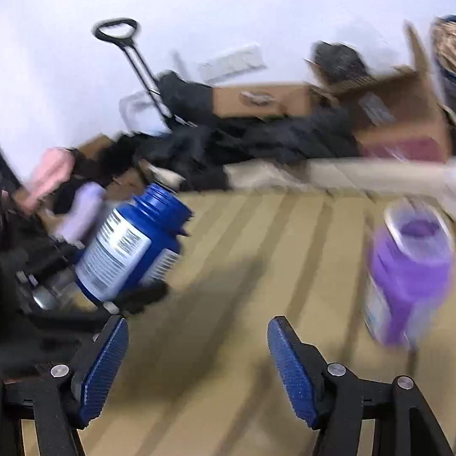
To blur out the purple jar for privacy, which half of the image can stay sharp, right or left? Left
If the image were rotated 180 degrees, which side of the blue bottle near [136, 247] would the purple jar be on, left or right? Left
For which would a laser rangefinder at the camera measure a longer light flight time: the purple jar or the blue bottle near [136, 247]? The blue bottle
If a robot cleared objects in order of distance from the camera, nearest first, would the purple jar be cleared before the blue bottle near [136, 247]? Yes
